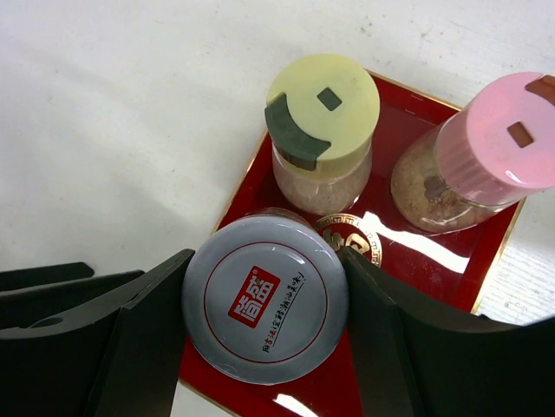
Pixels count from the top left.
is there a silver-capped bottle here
Yes.
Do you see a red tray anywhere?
Yes.
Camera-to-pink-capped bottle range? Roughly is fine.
Roughly 13 centimetres.
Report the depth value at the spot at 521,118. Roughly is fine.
It's about 13 centimetres away.
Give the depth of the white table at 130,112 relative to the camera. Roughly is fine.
Looks like 27 centimetres.
